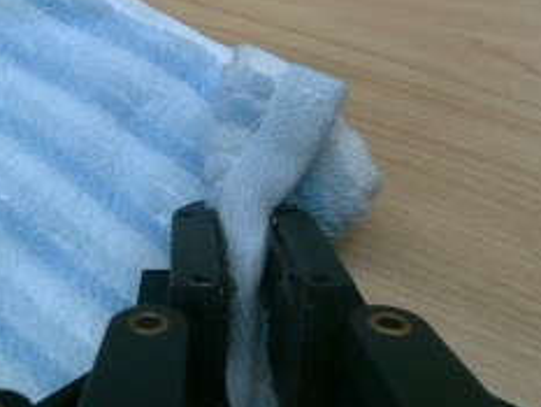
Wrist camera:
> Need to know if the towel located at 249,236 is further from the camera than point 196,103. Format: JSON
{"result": false}
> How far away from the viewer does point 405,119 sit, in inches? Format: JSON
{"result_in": 5.4}
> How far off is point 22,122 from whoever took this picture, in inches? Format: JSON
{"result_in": 4.6}
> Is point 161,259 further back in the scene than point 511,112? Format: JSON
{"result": false}
